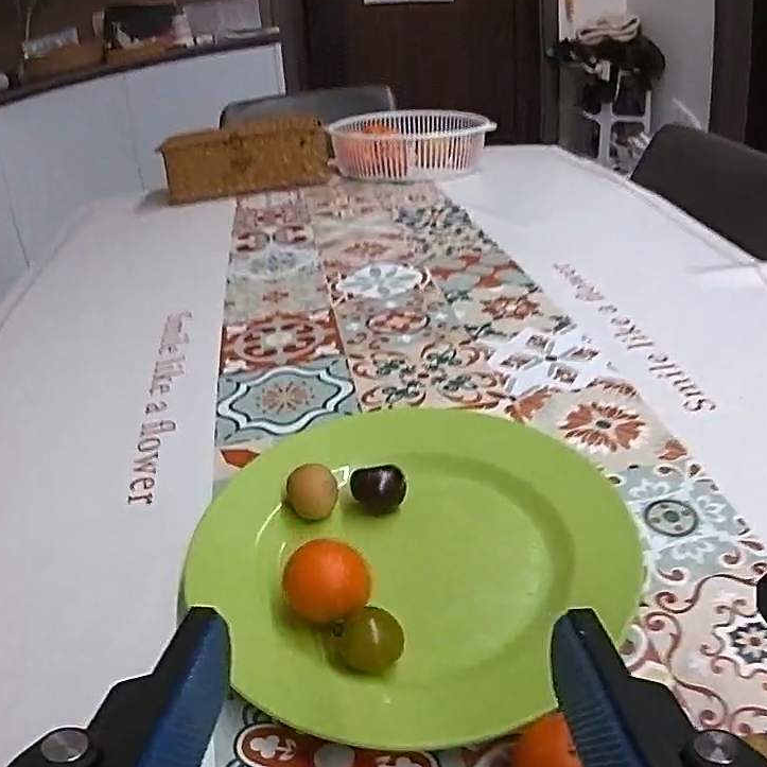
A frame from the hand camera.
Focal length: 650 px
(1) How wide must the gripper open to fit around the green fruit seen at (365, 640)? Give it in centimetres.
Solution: approx. 2.8 centimetres
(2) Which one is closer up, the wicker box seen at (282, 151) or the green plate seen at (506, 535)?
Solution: the green plate
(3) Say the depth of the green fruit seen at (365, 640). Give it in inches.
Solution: approx. 10.2 inches
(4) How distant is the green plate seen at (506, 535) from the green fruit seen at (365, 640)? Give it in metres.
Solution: approx. 0.105 metres
